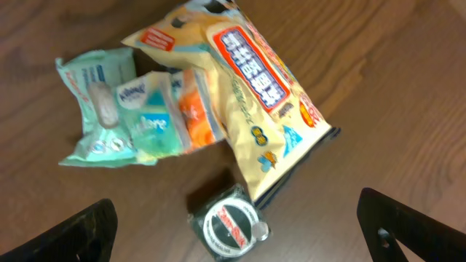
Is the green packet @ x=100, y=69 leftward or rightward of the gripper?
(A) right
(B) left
(B)
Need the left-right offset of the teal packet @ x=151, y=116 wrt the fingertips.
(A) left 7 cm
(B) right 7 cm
(A)
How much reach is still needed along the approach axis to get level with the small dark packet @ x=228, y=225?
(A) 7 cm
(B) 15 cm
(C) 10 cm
(C)
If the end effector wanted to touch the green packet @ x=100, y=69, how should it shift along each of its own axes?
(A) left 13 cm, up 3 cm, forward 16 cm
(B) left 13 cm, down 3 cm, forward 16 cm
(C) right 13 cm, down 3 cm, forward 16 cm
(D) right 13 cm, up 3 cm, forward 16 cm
(A)
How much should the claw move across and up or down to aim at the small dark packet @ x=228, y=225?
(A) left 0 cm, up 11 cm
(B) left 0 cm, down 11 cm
(B)
